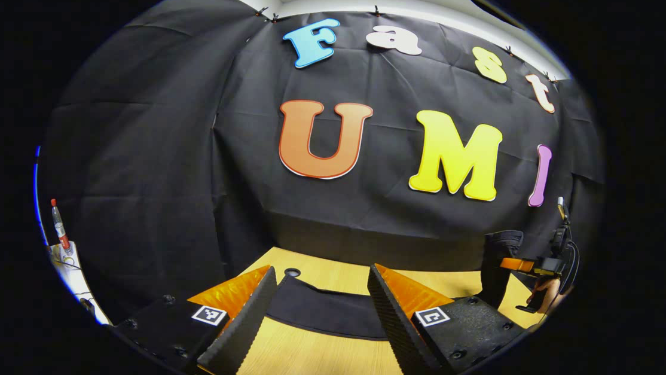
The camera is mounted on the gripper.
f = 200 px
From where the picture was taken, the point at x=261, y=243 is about 730 mm away.
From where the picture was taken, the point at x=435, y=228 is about 557 mm away.
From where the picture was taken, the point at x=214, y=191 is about 644 mm away.
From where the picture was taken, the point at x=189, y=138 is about 539 mm away.
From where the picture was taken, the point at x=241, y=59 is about 576 mm away.
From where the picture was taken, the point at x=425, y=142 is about 535 mm away.
